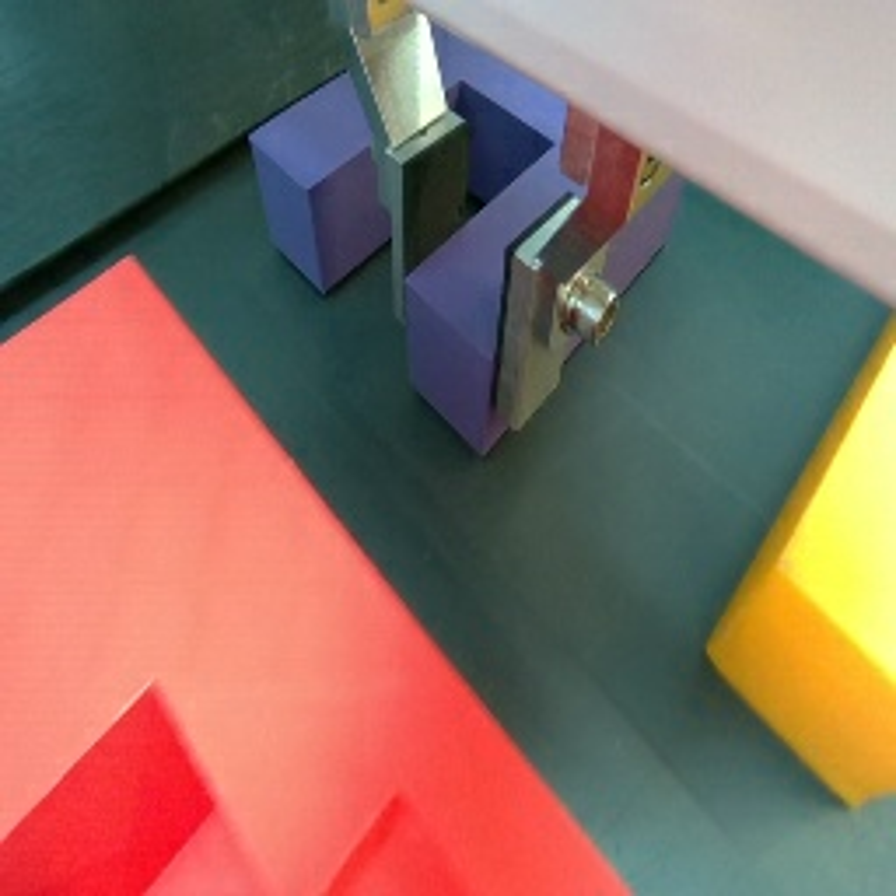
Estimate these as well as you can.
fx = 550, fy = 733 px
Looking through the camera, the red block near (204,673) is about 3.0 inches away.
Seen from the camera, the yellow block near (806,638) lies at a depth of 4.1 inches.
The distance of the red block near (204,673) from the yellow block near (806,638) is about 4.2 inches.
